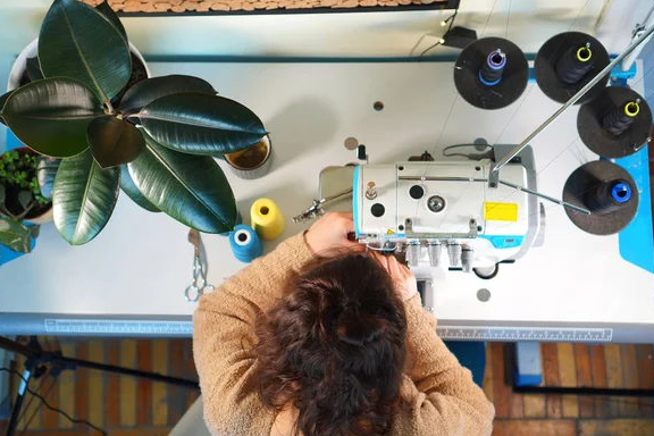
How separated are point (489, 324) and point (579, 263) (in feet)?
0.89

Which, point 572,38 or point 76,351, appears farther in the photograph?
point 76,351

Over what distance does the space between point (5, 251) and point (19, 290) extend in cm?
11

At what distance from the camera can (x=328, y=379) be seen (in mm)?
869

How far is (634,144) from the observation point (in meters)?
1.15

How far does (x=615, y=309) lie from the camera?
1334mm

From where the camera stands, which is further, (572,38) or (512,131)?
(512,131)

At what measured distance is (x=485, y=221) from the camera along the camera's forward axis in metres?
1.02

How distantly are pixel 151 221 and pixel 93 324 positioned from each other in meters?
0.30

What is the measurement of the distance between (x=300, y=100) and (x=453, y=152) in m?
0.44

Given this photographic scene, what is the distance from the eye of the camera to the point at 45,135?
0.85 m

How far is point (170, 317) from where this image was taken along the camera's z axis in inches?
54.0

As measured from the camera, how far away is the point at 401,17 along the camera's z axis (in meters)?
1.35

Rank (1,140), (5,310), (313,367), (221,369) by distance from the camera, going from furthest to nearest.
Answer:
(1,140)
(5,310)
(221,369)
(313,367)

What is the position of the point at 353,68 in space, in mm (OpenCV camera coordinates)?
(73, -410, 1470)

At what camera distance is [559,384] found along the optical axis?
6.57 ft

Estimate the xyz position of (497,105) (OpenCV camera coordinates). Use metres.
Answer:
(0.39, -0.26, 1.23)

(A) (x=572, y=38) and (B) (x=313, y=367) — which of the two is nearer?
(B) (x=313, y=367)

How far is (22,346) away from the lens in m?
1.47

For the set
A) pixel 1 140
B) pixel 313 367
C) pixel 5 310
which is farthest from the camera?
pixel 1 140

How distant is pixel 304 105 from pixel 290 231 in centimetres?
35

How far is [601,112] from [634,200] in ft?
0.68

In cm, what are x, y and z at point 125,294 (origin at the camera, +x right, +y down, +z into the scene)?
(-52, 20, 138)
